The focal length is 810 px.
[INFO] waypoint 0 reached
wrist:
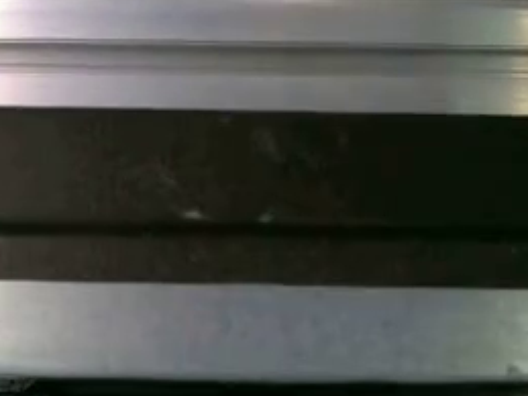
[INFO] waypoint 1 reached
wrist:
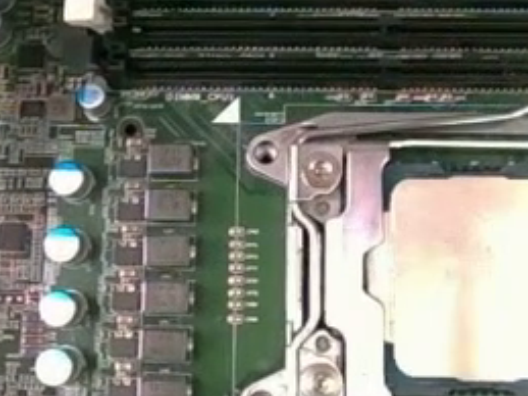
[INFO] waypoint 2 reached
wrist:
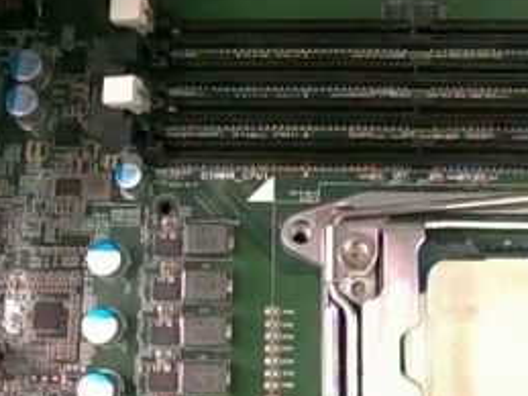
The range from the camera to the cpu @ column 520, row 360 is 17.6 centimetres.
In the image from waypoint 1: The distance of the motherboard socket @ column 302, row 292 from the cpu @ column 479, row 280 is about 3.8 centimetres.
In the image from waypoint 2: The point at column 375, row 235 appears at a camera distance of 18.6 centimetres.
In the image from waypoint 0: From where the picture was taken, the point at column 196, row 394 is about 20.2 centimetres away.
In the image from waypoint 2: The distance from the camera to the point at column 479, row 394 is 17.5 centimetres.
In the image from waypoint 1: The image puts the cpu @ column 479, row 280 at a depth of 17.5 centimetres.
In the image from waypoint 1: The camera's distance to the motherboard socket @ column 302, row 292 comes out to 18.0 centimetres.
